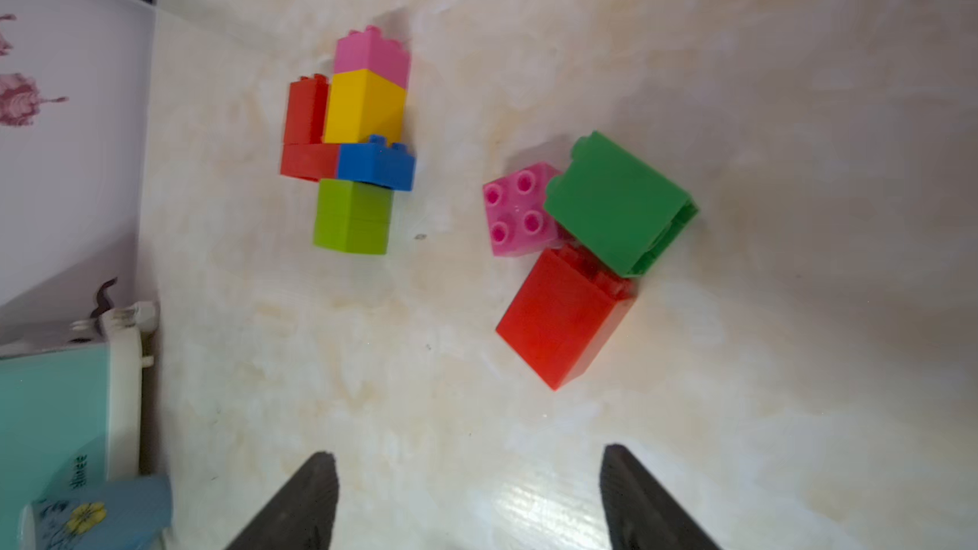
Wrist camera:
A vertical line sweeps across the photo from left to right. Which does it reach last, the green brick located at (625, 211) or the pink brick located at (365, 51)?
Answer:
the green brick
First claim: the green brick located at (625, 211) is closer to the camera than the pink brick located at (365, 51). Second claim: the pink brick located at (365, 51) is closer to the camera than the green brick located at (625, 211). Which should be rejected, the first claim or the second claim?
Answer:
the second claim
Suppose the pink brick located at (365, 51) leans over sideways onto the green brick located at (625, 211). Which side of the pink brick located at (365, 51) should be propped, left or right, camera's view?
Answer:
right
